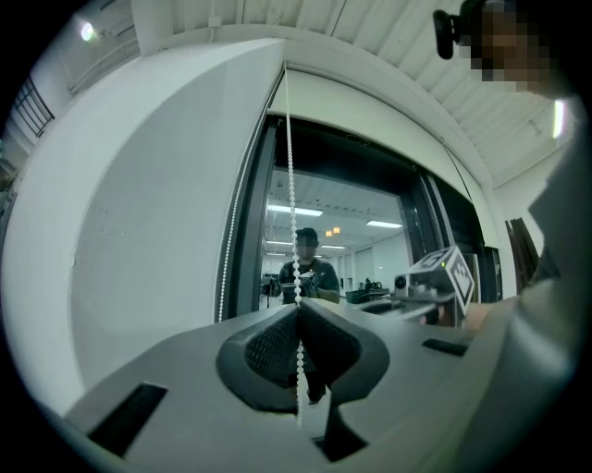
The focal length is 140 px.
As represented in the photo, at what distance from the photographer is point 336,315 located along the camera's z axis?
0.249 feet

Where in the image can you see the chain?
[290,184]

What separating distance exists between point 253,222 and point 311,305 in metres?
0.264

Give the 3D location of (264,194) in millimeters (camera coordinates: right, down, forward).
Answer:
(-82, -103, 349)

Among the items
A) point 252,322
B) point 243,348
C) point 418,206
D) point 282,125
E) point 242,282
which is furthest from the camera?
point 418,206

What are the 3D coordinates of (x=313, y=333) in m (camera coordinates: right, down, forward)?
(0.012, 0.070, 0.086)

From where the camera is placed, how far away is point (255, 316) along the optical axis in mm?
78

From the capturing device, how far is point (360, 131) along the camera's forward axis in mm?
485

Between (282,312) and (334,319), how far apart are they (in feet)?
0.118

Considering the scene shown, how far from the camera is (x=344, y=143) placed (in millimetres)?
518

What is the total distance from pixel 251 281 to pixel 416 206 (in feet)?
2.784

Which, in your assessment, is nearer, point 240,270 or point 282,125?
point 240,270

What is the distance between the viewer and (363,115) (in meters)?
0.518

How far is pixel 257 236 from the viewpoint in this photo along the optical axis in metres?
0.312

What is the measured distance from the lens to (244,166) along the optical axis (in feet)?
1.042

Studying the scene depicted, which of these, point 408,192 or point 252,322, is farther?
point 408,192

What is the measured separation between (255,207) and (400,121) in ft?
3.702

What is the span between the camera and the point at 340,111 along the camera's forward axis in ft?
1.592
